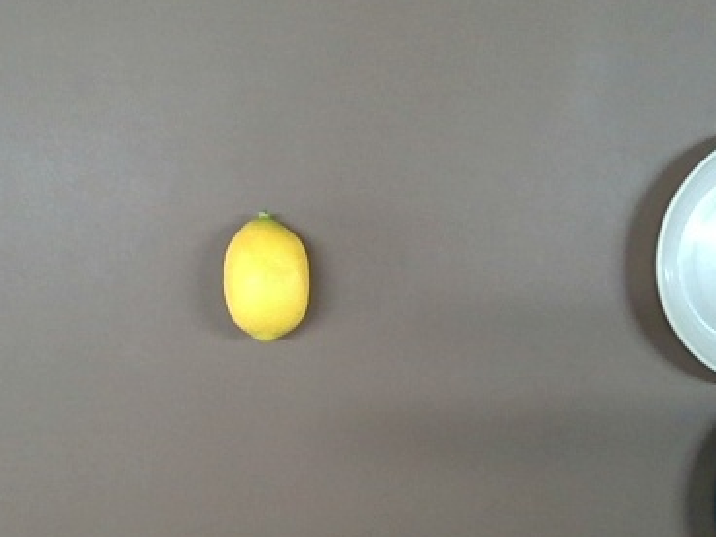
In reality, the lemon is 5.9 cm wide.
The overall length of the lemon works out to 9.4 cm.
